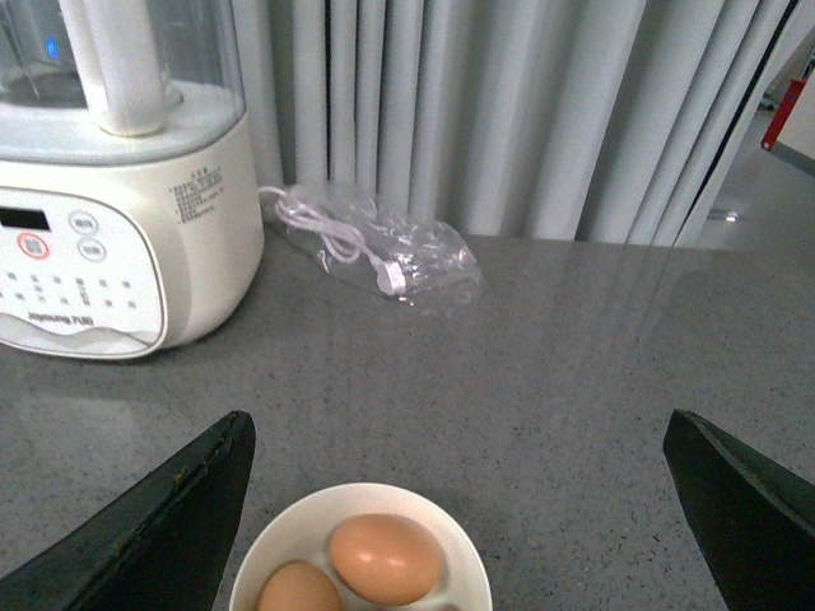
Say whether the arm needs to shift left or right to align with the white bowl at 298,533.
Left.
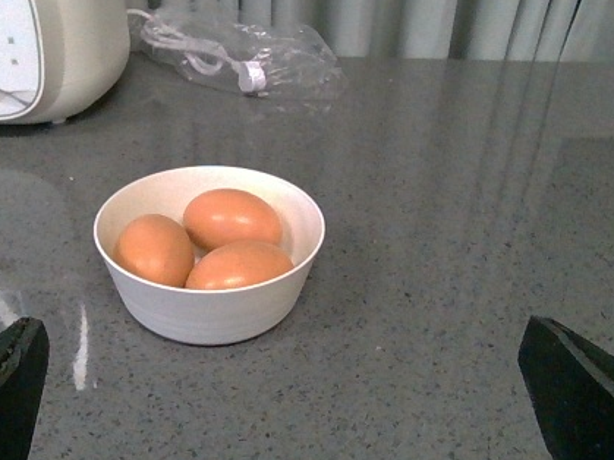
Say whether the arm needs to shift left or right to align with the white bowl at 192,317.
Left.
